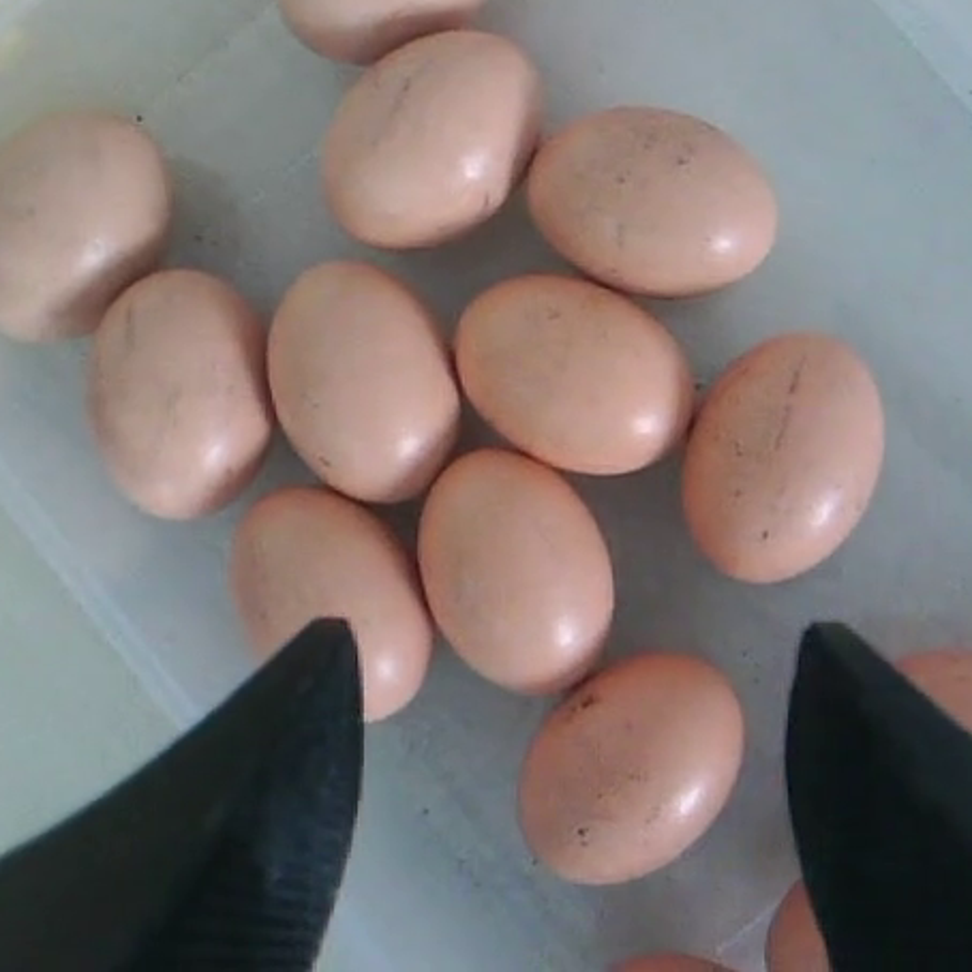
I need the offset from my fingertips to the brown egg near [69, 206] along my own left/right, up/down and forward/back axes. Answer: 0.123 m to the left, 0.029 m up, 0.158 m forward
